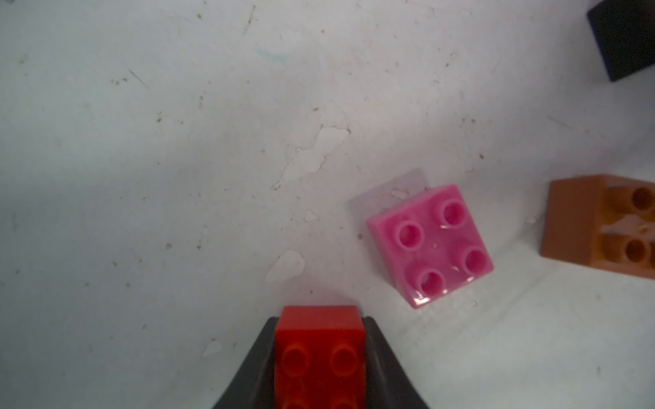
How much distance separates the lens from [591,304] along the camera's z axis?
0.10 meters

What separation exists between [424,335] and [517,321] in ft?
0.13

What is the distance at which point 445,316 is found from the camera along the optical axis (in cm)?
9.8

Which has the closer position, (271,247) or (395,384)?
(395,384)

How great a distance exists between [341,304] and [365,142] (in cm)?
6.6

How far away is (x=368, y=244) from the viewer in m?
0.10

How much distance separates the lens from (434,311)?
0.10 metres

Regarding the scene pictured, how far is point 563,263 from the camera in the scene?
9.8cm

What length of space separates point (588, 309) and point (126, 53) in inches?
8.89

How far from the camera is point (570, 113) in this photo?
0.326 ft

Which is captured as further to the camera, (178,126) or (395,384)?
(178,126)

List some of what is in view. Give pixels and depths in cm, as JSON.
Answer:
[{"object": "red brick", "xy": [320, 353], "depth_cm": 7.6}, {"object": "pink brick", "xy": [430, 245], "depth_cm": 8.0}]

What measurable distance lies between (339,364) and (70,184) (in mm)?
132

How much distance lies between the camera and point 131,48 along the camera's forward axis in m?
0.10

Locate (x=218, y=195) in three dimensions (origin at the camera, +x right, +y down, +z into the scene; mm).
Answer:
(-45, -2, 100)

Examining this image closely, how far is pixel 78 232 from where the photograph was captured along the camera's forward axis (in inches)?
3.96

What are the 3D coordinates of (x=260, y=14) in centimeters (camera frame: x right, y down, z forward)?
(-2.7, -7.8, 10.2)
